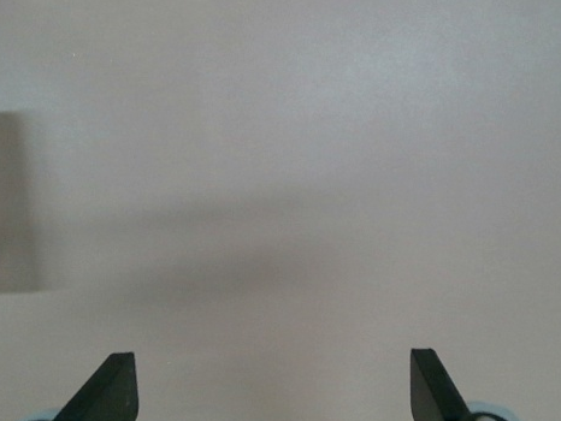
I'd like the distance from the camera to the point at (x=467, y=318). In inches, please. About 25.1 inches.
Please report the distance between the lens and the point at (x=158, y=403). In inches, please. Roughly 27.6 inches.
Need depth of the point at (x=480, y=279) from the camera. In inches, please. 24.7 inches or so.
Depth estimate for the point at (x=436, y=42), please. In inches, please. Estimated at 22.6 inches.
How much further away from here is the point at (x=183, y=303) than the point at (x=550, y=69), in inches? About 4.0 inches further away.
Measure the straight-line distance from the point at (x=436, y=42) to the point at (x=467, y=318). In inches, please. About 14.7 inches.
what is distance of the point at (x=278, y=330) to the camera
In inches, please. It's about 26.1 inches away.
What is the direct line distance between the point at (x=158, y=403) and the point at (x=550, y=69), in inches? It's about 28.0 inches.
